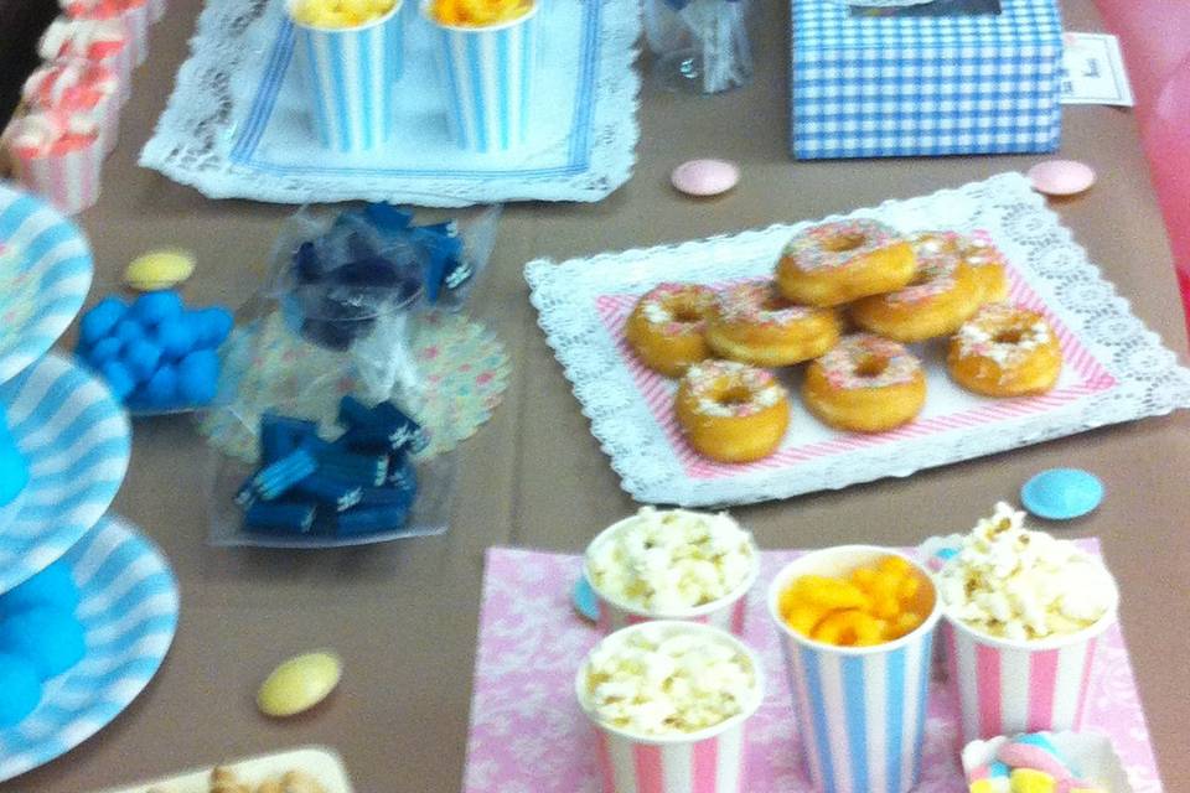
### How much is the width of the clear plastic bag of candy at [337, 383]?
In reality, the clear plastic bag of candy at [337, 383] is 14.1 centimeters wide.

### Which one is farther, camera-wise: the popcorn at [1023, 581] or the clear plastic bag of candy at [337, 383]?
As for the popcorn at [1023, 581] and the clear plastic bag of candy at [337, 383], the farther away is the clear plastic bag of candy.

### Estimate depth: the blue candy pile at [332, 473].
Looking through the camera, the blue candy pile at [332, 473] is about 125.5 centimeters away.

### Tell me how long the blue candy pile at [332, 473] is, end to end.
Lengthwise, the blue candy pile at [332, 473] comes in at around 10.3 centimeters.

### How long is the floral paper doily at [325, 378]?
The longest side of the floral paper doily at [325, 378] is approximately 16.4 centimeters.

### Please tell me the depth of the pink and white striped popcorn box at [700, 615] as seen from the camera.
Looking through the camera, the pink and white striped popcorn box at [700, 615] is about 109.3 centimeters away.

